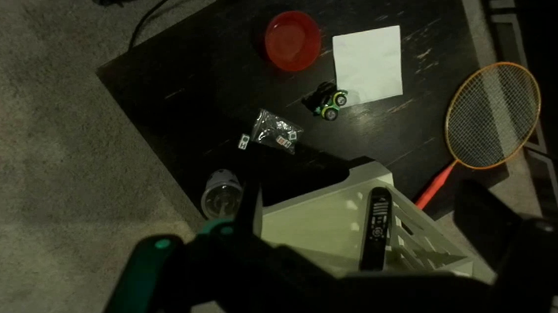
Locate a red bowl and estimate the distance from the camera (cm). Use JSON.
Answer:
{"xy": [292, 41], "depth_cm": 80.3}

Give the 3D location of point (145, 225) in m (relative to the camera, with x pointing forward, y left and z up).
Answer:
(1.334, 0.483, -0.252)

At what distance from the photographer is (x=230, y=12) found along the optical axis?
30.12 inches

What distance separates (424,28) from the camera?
2.799 feet

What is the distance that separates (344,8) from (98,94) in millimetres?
819

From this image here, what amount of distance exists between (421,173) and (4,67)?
4.109ft

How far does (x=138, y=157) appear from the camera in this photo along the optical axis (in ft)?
4.122

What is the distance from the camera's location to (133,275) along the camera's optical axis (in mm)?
96

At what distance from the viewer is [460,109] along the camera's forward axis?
0.951m

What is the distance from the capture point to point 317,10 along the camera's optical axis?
795 millimetres

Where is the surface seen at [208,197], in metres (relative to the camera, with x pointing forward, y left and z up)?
(0.727, 0.139, -0.082)

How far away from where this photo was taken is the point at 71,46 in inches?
43.53

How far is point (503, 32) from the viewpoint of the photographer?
1296 mm

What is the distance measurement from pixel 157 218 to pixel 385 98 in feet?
2.983

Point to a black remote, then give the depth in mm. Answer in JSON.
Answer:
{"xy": [378, 225], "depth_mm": 883}

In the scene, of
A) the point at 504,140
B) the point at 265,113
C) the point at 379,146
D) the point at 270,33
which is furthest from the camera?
the point at 504,140

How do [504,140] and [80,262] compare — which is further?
[80,262]

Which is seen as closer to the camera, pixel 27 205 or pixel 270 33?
pixel 270 33

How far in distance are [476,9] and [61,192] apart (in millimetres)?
1615
